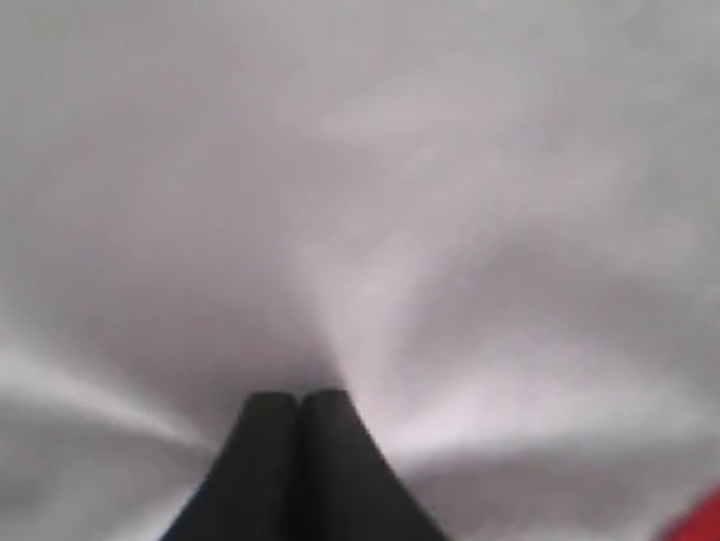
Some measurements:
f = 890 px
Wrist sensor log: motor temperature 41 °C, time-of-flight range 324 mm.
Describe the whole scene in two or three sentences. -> A pale grey, slightly pinkish fabric-like surface with soft folds fills nearly the whole view. Two dark gripper fingers reach in from the bottom, close together, with creases spreading out from around their tips. A bit of something red shows in the bottom right corner, and the image is blurry.
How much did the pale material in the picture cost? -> Can't tell from the photo.
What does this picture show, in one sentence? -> It shows a blurry close-up of dark gripper fingers against a creased, pale grey, cloth-like surface, with a small patch of red in one corner.
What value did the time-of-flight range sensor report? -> The time-of-flight range sensor reported 324 mm.
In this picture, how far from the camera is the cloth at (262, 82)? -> Roughly 12.5cm
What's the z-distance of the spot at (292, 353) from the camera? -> Roughly 12.4cm
